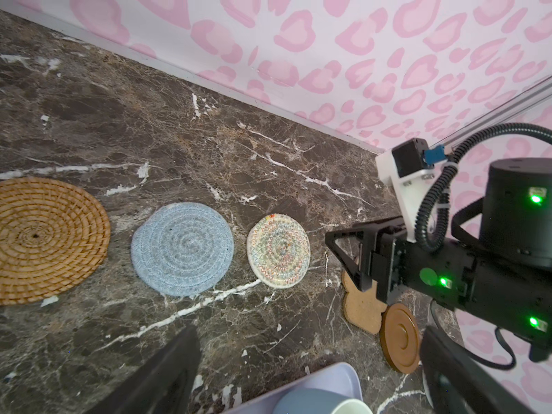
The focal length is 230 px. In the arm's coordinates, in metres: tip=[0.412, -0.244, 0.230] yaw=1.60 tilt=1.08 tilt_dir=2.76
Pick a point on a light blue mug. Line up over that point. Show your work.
Light blue mug: at (304, 400)
Where the gripper would land: (185, 339)
Offset right in the image ≈ 0.117 m
Offset up in the image ≈ -0.055 m
Image right, in the arm's axes = (cos(yaw), sin(yaw)) = (cos(1.60), sin(1.60)) = (-0.029, 1.000)
Image up, in the arm's axes = (-sin(yaw), cos(yaw)) = (-1.000, -0.029)
Move = offset right · image right + offset up · image up = 0.117 · (-0.029, 1.000) + (-0.055) · (-1.000, -0.029) = (0.052, 0.119) m
New position = tip + move = (0.412, -0.244) + (0.052, 0.119) = (0.464, -0.125) m
Length of the move = √(0.052² + 0.119²) = 0.130 m
Lined up before the move (within 0.02 m)? 0.130 ≥ 0.02, so no
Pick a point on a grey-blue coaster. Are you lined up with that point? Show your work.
Grey-blue coaster: at (182, 247)
Where the gripper would land: (185, 339)
Offset right in the image ≈ -0.023 m
Offset up in the image ≈ 0.089 m
Image right, in the arm's axes = (cos(yaw), sin(yaw)) = (cos(1.60), sin(1.60)) = (-0.029, 1.000)
Image up, in the arm's axes = (-sin(yaw), cos(yaw)) = (-1.000, -0.029)
Move = offset right · image right + offset up · image up = -0.023 · (-0.029, 1.000) + 0.089 · (-1.000, -0.029) = (-0.088, -0.026) m
New position = tip + move = (0.412, -0.244) + (-0.088, -0.026) = (0.324, -0.270) m
Length of the move = √((-0.088)² + (-0.026)²) = 0.092 m
Lined up (within 0.02 m)? 0.092 ≥ 0.02, so no
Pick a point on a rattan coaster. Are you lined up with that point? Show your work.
Rattan coaster: at (46, 220)
Where the gripper would land: (185, 339)
Offset right in the image ≈ -0.139 m
Offset up in the image ≈ 0.093 m
Image right, in the arm's axes = (cos(yaw), sin(yaw)) = (cos(1.60), sin(1.60)) = (-0.029, 1.000)
Image up, in the arm's axes = (-sin(yaw), cos(yaw)) = (-1.000, -0.029)
Move = offset right · image right + offset up · image up = -0.139 · (-0.029, 1.000) + 0.093 · (-1.000, -0.029) = (-0.089, -0.142) m
New position = tip + move = (0.412, -0.244) + (-0.089, -0.142) = (0.323, -0.386) m
Length of the move = √((-0.089)² + (-0.142)²) = 0.168 m
Lined up (within 0.02 m)? 0.168 ≥ 0.02, so no
